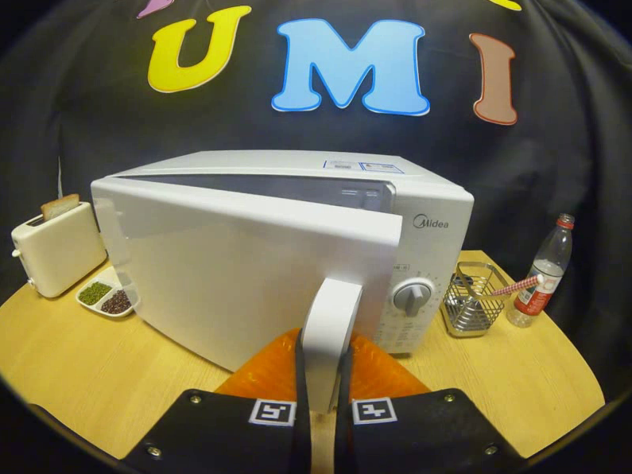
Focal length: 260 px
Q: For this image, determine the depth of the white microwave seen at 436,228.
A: approx. 19.5 cm
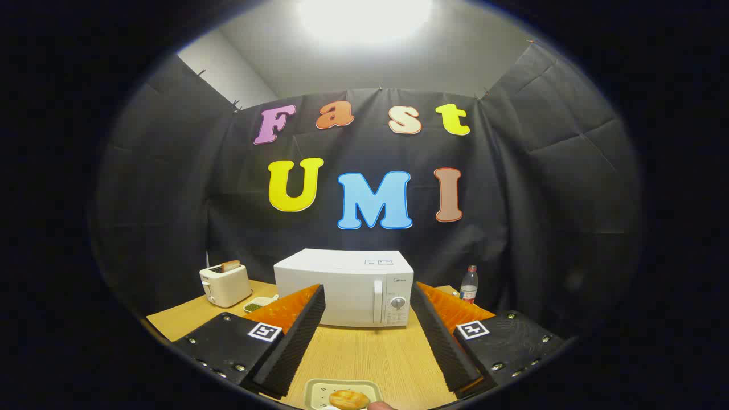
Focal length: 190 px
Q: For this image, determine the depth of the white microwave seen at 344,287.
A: approx. 45.7 cm
